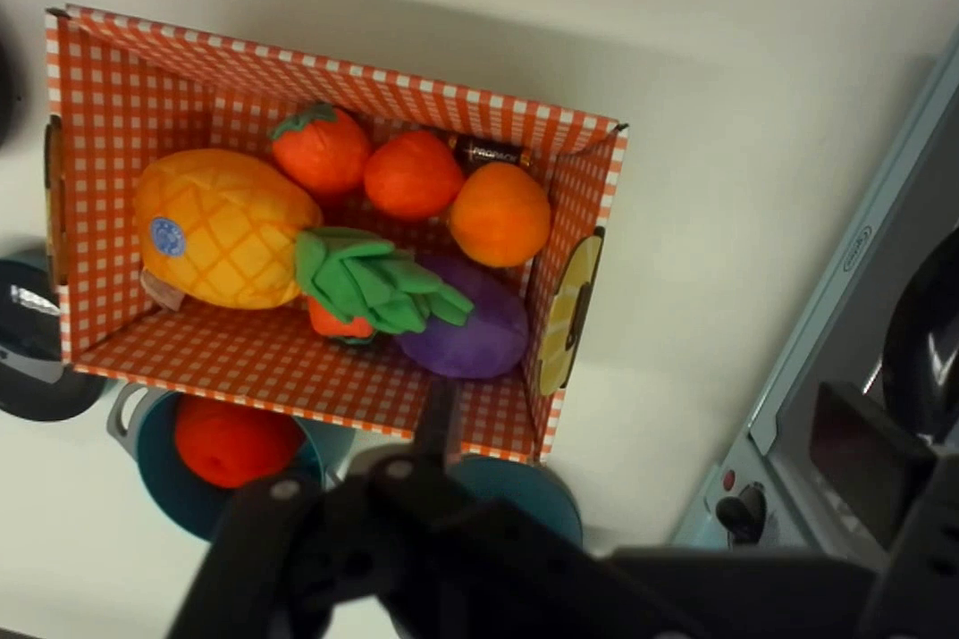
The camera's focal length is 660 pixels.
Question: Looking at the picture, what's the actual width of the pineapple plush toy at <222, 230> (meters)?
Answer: Just about 0.088 m.

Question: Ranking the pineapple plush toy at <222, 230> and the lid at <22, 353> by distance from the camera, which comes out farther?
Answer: The lid sits farther back.

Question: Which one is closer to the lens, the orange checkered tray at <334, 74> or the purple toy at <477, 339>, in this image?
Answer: the orange checkered tray

